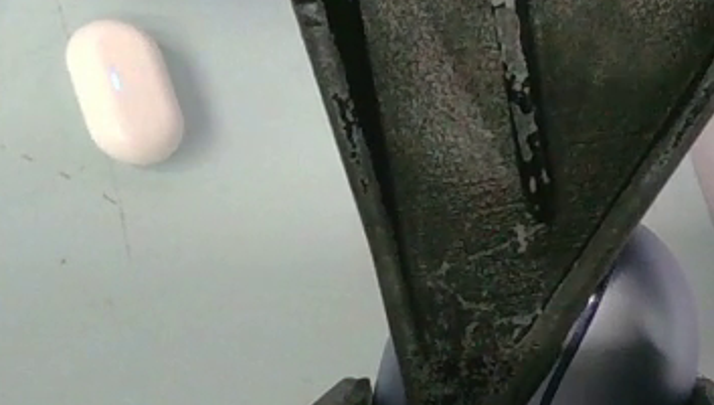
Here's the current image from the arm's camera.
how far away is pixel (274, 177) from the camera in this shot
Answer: About 17.4 inches from the camera.
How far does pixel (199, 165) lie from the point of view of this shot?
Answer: 16.8 inches or so.
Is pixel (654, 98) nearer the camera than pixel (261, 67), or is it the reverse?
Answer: Going with pixel (654, 98).
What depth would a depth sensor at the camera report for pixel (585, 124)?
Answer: Somewhere near 4.0 inches.
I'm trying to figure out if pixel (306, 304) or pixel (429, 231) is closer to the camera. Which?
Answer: The closer one is pixel (429, 231).
